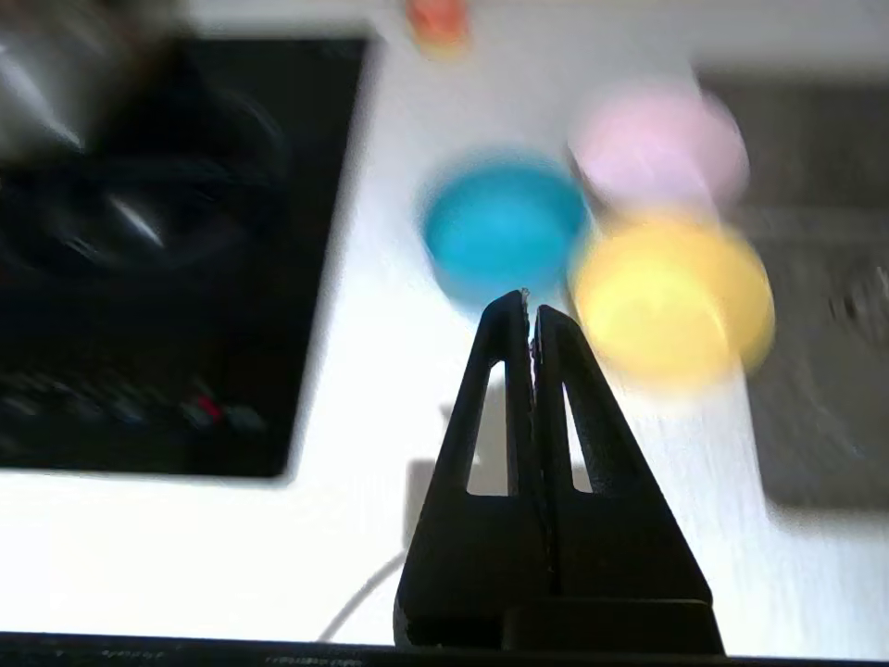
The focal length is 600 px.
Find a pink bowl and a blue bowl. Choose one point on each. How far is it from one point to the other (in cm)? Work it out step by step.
Pink bowl: at (656, 142), depth ≈ 47.5 cm
Blue bowl: at (504, 220), depth ≈ 44.7 cm
Gap across the image ≈ 14.0 cm
Depth gap = 47.5 − 44.7 = 2.8 cm
Straight-line distance = √(gap across the image² + depth gap²) = √(14.0² + 2.8²) = 14.3 cm
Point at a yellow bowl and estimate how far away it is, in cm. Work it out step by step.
Location: (672, 297)
Opposite edges: (573, 300), (771, 300)
Size in the image = 771 − 573 = 198 px
Actual size ≈ 12.6 cm
Distance from the camera = focal length × actual size / size in the image = 600 × 12.6 / 198 = 38.2 cm
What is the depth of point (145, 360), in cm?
41.1
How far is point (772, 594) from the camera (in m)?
0.327
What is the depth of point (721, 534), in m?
0.344
